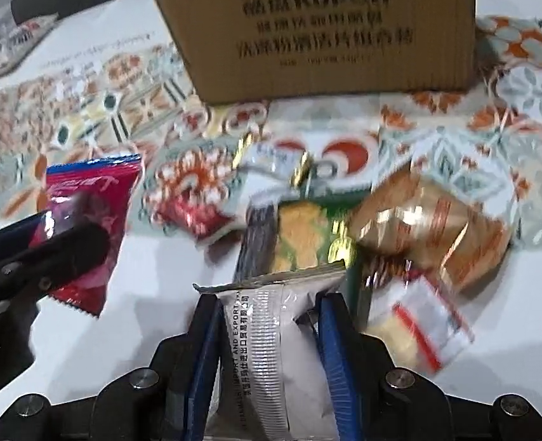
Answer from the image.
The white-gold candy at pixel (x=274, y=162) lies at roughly 267 mm from the camera.
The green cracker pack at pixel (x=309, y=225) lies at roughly 203 mm from the camera.
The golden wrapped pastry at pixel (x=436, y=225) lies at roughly 174 mm from the camera.
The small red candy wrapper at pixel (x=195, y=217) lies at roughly 245 mm from the camera.
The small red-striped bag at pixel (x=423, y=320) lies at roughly 178 mm from the camera.
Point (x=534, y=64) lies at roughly 276 mm from the camera.
